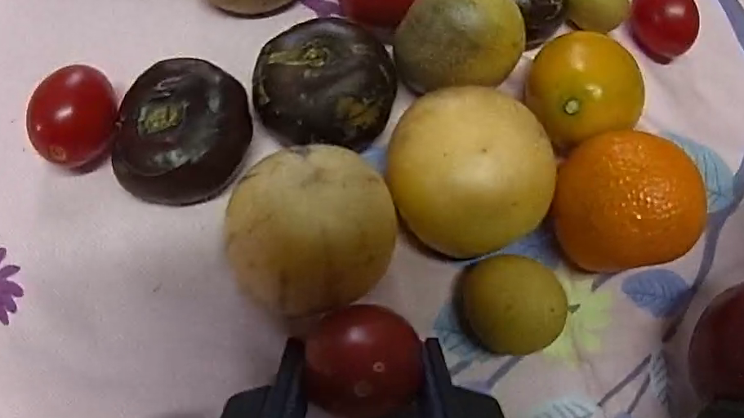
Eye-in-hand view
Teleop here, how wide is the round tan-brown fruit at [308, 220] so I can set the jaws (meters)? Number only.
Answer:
0.039
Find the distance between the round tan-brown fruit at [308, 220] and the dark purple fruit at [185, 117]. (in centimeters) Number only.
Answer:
4.8
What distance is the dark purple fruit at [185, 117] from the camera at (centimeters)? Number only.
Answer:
12.6
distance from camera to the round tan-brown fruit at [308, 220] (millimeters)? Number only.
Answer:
107
